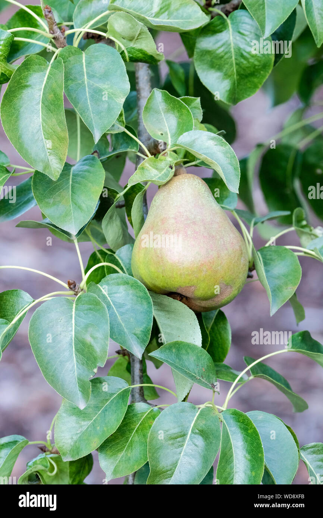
Question: Find the true width of the green leaf at pixel (70, 344). Measure in centimetres. Tell me briefly.
Answer: Around 5.3 cm across.

Question: narrower than 20 cm, the pear at pixel (190, 246)? Return a boolean.
Answer: True

Question: What's the range from the camera to the green leaf at pixel (70, 344) in centimetres? Tell me briefly.
Answer: Somewhere near 52.2 cm.

Question: From where this photo was taken, how far away is the pear at pixel (190, 246) in centimetres? Answer in a sentence.
Answer: Its depth is about 53.2 cm.

